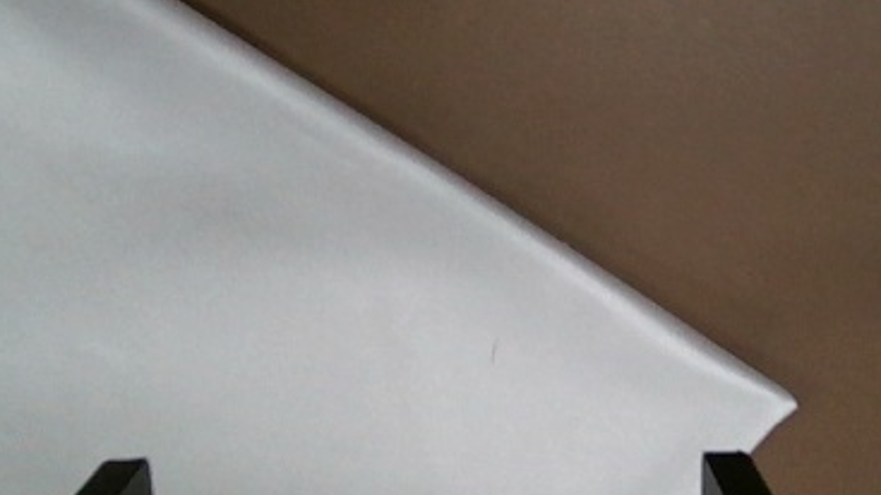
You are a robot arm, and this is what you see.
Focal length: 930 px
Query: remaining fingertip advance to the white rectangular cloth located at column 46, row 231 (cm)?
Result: 22.0 centimetres
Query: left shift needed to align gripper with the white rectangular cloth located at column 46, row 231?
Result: yep
